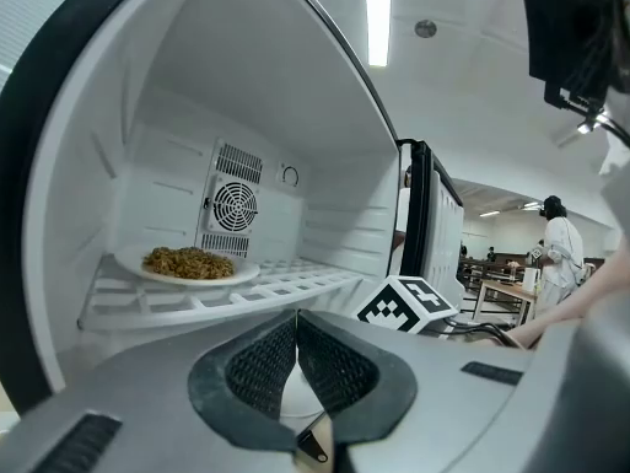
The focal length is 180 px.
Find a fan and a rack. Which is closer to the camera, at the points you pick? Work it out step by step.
Fan: at (235, 205), depth ~ 29.3 cm
Rack: at (281, 279), depth ~ 22.2 cm
Compare the depths: 22.2 < 29.3
Answer: rack
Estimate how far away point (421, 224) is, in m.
0.28
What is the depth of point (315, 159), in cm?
39.2
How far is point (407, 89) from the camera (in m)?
2.13
